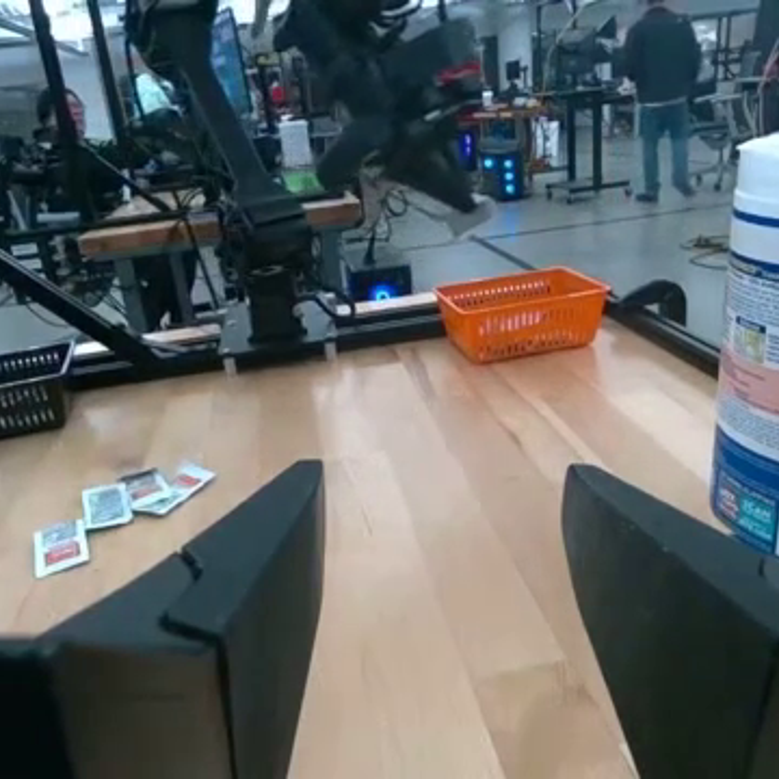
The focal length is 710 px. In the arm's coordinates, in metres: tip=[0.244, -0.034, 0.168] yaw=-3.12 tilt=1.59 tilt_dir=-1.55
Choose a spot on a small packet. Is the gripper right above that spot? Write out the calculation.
Small packet: at (61, 542)
Spot straight below the gripper: below the image
Error right in the image ~ -0.233 m
Error up in the image ~ 0.302 m
Image right, in the arm's axes = (cos(yaw), sin(yaw)) = (cos(-3.12), sin(-3.12)) = (-1.000, -0.022)
Image up, in the arm's axes = (-sin(yaw), cos(yaw)) = (0.022, -1.000)
Move = error right * image right + error up * image up = -0.233 * (-1.000, -0.022) + 0.302 * (0.022, -1.000) = (0.240, -0.297) m
Target = tip + move = (0.244, -0.034) + (0.240, -0.297) = (0.484, -0.331) m
Length of the move = sqrt(0.240**2 + (-0.297)**2) = 0.382 m
Lined up (within 0.02 m)? 0.382 >= 0.02, so no
